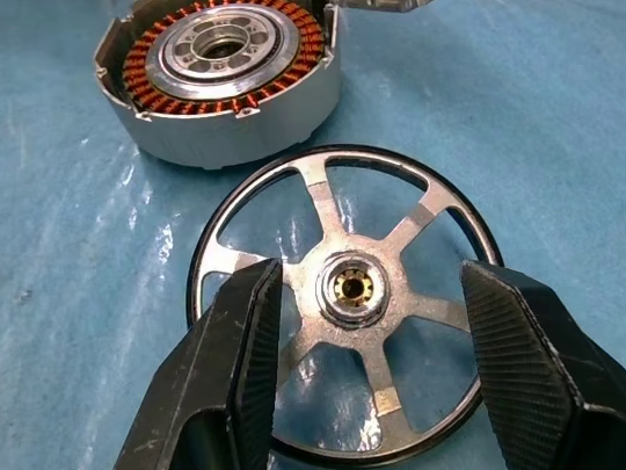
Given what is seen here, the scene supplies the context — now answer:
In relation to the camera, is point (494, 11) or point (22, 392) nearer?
point (22, 392)

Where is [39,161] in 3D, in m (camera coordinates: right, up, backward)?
(-0.111, 0.030, -0.186)

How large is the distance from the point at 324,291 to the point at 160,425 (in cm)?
6.4

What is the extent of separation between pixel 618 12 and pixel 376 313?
7.73 inches

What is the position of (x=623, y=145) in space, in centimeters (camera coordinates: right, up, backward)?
(11.5, 3.3, -16.5)

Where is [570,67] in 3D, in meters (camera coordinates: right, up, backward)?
(0.109, 0.071, -0.189)

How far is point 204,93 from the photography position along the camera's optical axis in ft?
0.528

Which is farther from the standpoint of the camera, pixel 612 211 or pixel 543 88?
pixel 543 88

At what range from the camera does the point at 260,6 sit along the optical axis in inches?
7.30

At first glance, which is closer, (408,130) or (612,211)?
(612,211)

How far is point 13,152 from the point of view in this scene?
0.190 meters

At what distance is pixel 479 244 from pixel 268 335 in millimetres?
72

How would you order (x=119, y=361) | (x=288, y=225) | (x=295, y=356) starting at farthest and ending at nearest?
(x=288, y=225)
(x=119, y=361)
(x=295, y=356)

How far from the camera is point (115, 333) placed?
143 mm

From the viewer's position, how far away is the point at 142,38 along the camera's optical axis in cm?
18.5

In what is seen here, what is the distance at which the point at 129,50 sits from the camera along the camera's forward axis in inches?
7.25

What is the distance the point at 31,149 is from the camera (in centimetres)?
19.0

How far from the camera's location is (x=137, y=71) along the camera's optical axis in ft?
0.569

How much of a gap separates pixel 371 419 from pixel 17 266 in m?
0.131

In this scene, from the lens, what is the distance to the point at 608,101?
0.177 m

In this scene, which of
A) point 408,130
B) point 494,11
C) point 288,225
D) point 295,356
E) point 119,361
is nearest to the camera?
point 295,356

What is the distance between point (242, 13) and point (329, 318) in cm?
13.2

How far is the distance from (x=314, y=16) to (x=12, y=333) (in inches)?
6.35
